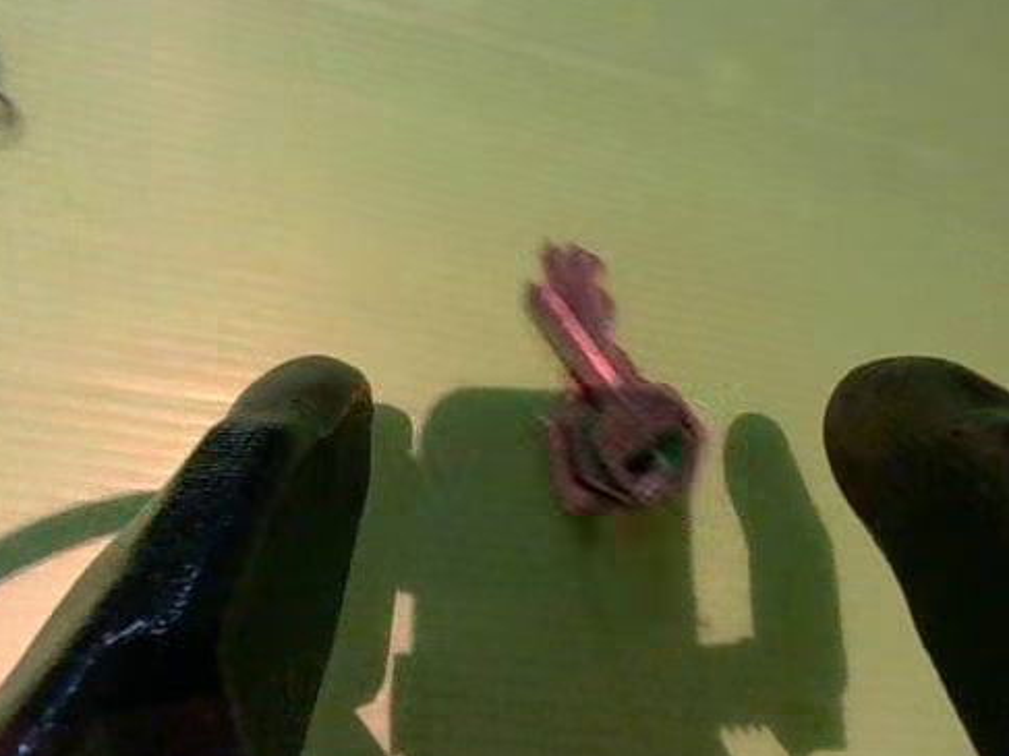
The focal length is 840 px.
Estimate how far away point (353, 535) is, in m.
0.097
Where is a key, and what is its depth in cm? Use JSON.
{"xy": [624, 433], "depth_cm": 13.7}
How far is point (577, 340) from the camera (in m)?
0.144
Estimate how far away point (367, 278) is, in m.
0.140
